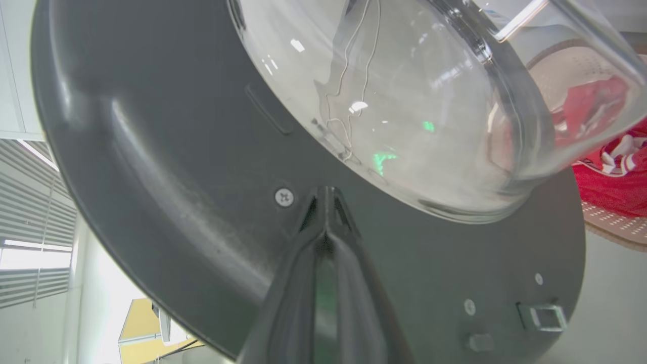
- distance from camera to the spot at pixel (595, 170): 37.5 centimetres
- depth at the spot at pixel (597, 206): 38.3 centimetres
- distance from the spot at pixel (597, 206) to the spot at pixel (595, 170): 6.0 centimetres
